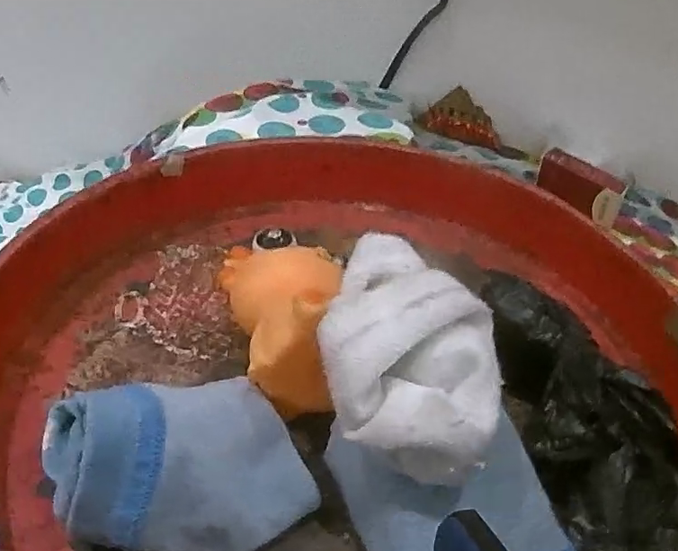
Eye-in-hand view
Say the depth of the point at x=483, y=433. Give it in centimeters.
approx. 13 centimetres

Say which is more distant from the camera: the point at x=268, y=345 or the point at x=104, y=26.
the point at x=104, y=26

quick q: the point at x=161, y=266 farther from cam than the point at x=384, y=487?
yep

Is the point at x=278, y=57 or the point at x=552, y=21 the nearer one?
the point at x=552, y=21

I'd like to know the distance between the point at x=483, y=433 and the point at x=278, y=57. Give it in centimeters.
approx. 42 centimetres

